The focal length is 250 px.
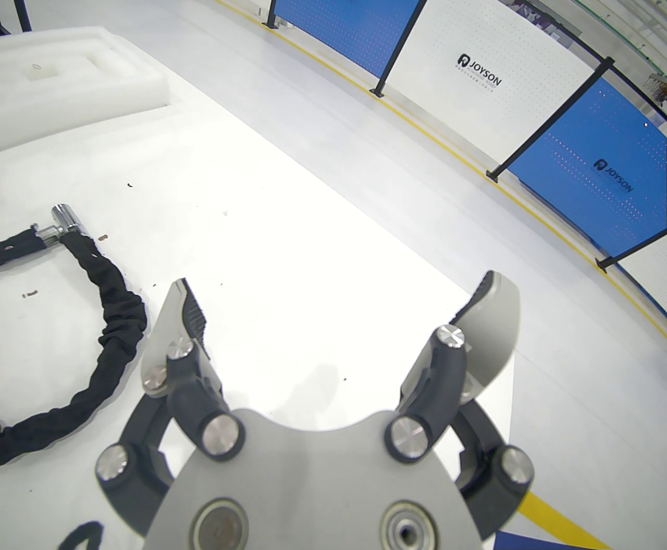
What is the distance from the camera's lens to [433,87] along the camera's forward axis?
7.183 ft

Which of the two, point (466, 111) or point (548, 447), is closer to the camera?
point (548, 447)

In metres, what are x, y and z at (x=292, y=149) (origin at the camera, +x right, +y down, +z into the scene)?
(-0.240, -0.737, 1.534)

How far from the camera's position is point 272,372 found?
0.248m

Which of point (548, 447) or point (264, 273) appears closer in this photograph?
point (264, 273)

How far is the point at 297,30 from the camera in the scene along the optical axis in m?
2.603

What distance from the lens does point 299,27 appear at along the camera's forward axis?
2.449m

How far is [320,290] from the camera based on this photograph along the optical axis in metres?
0.320

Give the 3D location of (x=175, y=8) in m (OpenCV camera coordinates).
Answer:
(-1.445, -2.425, 2.080)

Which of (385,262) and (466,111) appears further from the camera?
(466,111)

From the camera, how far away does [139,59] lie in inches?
14.72

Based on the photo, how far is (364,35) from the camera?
2211 mm

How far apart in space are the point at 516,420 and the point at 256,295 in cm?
142.3

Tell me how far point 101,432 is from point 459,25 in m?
2.879

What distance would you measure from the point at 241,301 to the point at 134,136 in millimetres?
296

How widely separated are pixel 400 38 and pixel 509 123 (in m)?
1.206

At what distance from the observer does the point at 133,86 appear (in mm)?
342
